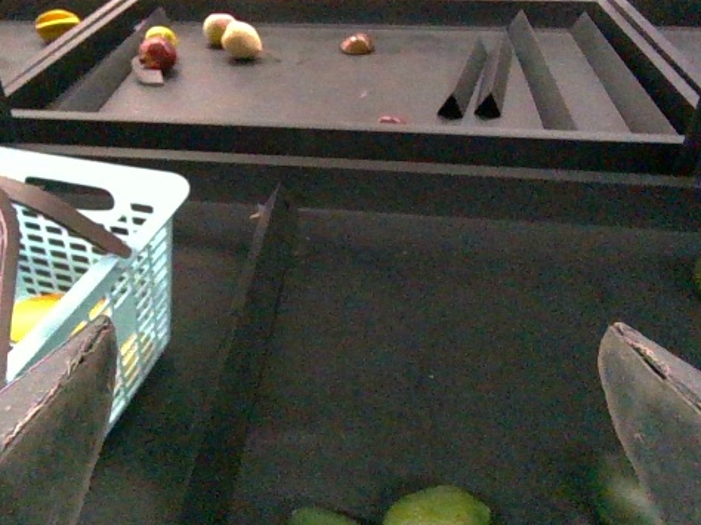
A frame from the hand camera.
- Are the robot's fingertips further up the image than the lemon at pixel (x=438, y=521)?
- Yes.
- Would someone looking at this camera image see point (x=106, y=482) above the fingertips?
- No.
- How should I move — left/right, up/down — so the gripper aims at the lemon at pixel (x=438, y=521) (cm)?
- You point straight at the lemon at pixel (x=438, y=521) after moving 8.5 centimetres to the right and 33.8 centimetres down.
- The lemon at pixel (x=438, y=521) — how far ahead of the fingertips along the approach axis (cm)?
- In the pointing direction, the distance still to close between the jaws and the lemon at pixel (x=438, y=521) is 17.8 centimetres.
